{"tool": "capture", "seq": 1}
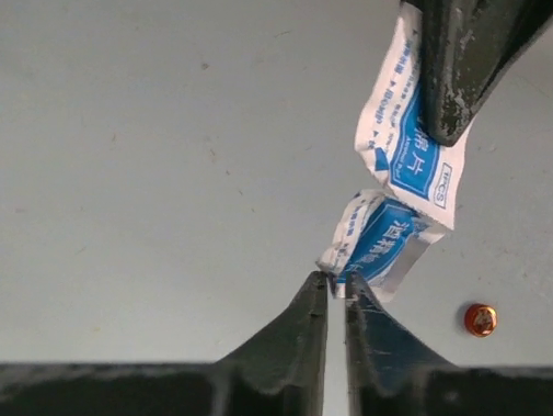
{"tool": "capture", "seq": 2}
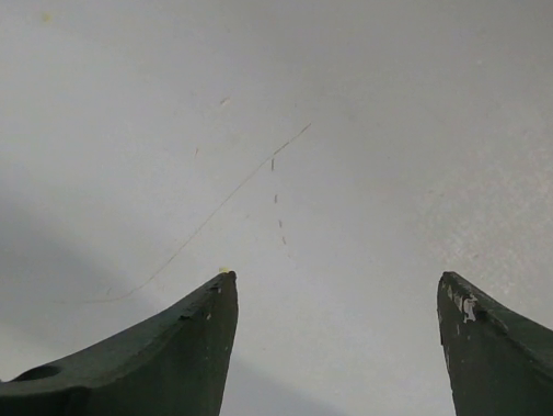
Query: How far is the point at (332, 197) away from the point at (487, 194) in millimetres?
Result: 94
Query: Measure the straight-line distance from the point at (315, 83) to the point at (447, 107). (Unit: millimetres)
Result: 71
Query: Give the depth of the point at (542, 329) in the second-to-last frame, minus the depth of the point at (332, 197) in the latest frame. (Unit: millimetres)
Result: 110
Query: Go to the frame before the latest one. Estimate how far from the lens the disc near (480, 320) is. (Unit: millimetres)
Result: 349
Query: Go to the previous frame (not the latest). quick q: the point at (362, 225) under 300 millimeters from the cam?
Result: Yes.
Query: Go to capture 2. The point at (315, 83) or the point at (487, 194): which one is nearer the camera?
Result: point at (315, 83)
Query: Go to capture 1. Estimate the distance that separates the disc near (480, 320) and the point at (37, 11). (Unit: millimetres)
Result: 367
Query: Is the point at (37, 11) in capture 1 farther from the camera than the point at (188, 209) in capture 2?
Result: Yes.
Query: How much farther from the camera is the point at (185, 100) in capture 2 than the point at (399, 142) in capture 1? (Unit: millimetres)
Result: 102
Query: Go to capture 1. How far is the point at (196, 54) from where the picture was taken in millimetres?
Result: 322
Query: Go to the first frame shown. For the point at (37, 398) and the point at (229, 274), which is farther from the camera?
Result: point at (229, 274)
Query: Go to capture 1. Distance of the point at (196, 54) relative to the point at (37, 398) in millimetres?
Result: 311
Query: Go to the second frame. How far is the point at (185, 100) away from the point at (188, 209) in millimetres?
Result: 56
